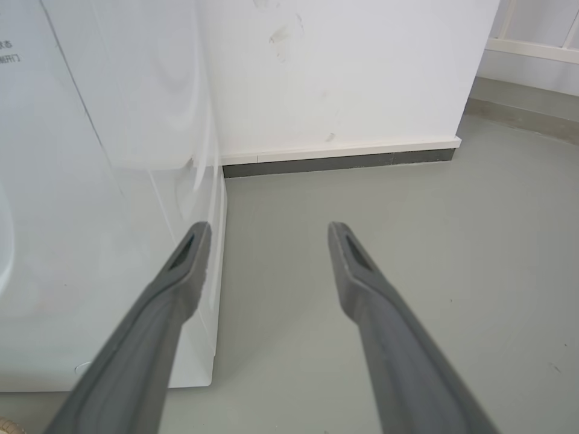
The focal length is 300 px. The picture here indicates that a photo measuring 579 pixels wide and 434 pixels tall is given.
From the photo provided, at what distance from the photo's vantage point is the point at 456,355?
50.0 centimetres

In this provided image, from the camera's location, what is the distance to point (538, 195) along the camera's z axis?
81.6 centimetres

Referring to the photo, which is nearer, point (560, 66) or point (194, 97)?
point (194, 97)

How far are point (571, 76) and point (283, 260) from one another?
52.40 inches

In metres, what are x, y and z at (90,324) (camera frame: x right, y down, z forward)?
(-0.209, 0.114, 0.293)

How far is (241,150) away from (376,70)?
1.329ft

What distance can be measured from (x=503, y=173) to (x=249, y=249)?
76.1cm

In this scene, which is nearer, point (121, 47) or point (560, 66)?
point (121, 47)

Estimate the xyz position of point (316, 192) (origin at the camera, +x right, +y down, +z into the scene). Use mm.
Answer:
(74, -69, 837)

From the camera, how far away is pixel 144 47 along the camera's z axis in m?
0.258

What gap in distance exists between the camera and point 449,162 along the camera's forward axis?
93.3 centimetres

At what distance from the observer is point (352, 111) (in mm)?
802

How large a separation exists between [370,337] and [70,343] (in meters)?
0.377

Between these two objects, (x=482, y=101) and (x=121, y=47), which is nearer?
(x=121, y=47)

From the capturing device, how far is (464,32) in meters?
0.703

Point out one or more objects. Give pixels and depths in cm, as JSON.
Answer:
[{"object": "washing machine", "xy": [60, 211], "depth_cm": 19.5}, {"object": "white wall", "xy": [332, 73], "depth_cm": 73.4}]

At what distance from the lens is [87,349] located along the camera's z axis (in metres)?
0.329

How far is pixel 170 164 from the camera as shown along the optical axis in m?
0.313
